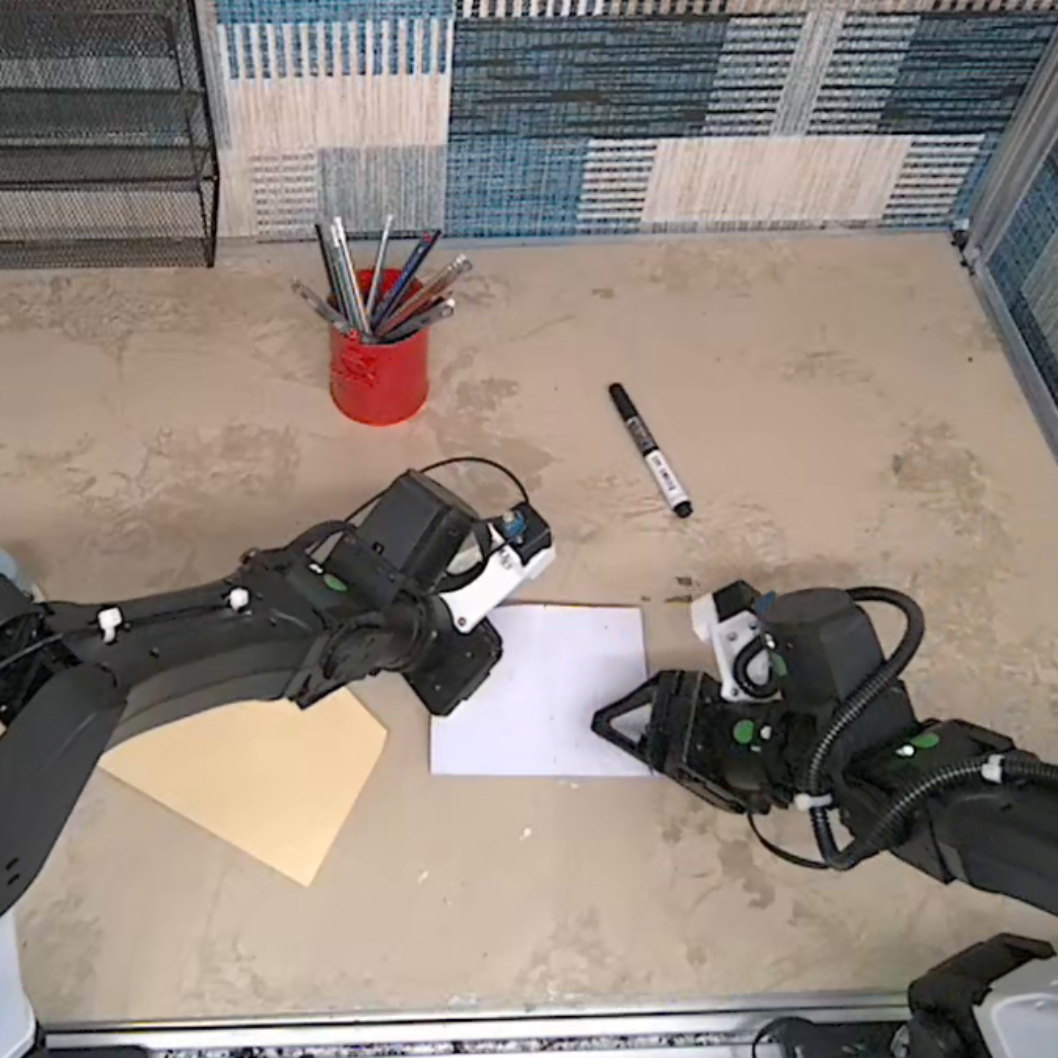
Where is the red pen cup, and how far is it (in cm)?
(376, 378), 103.6 cm
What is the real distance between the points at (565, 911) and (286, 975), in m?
0.196
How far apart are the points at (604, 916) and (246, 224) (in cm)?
73.2
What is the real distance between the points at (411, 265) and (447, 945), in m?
0.533
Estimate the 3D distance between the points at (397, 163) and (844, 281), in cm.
46.7
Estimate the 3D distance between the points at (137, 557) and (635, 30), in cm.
64.6
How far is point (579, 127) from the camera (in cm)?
116.1
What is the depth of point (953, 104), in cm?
115.2
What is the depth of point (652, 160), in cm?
120.2
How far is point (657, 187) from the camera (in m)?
1.228
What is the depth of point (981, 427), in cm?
109.5
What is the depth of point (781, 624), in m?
0.719
